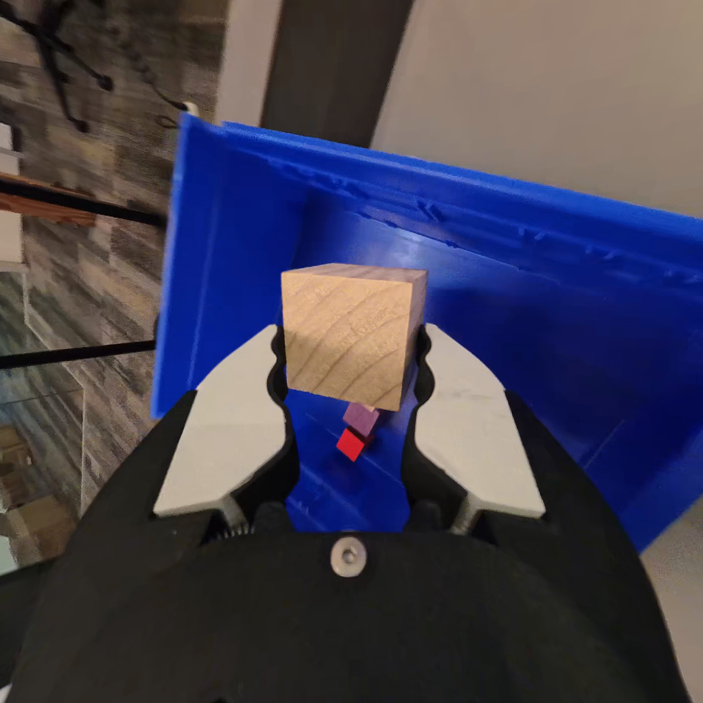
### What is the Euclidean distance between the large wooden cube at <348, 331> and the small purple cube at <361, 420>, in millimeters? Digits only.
128

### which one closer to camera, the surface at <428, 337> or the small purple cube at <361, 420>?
surface at <428, 337>

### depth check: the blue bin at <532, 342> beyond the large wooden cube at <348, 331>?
Yes

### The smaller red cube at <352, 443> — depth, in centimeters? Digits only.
23.7

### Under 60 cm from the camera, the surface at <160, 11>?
No

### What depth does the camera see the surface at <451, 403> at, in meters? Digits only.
0.084

